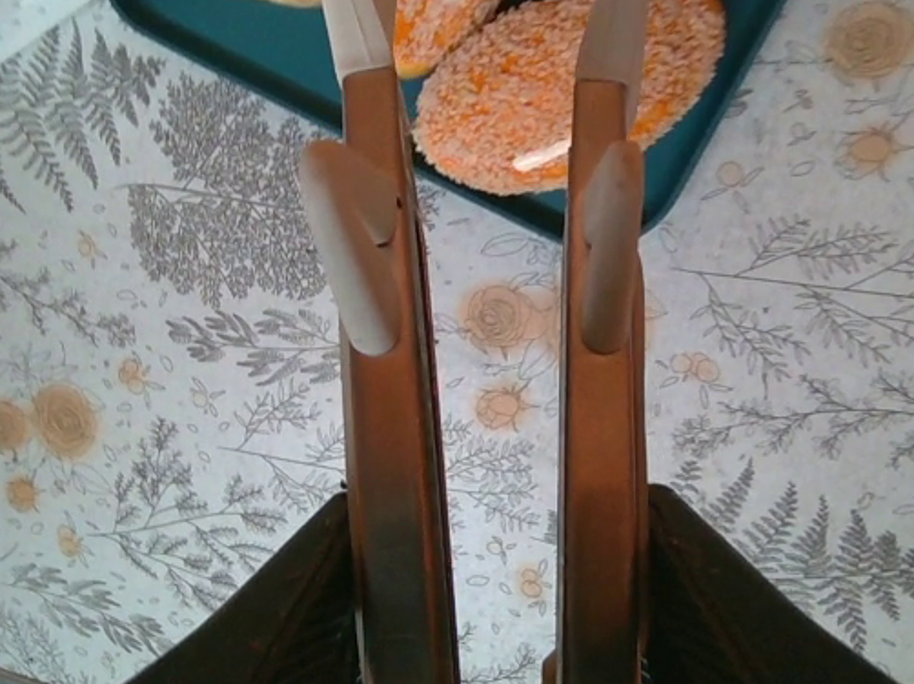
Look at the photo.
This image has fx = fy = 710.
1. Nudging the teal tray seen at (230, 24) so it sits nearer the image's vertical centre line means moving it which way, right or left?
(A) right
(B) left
(A) right
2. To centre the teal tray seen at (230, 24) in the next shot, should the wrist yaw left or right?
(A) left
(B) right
(A) left
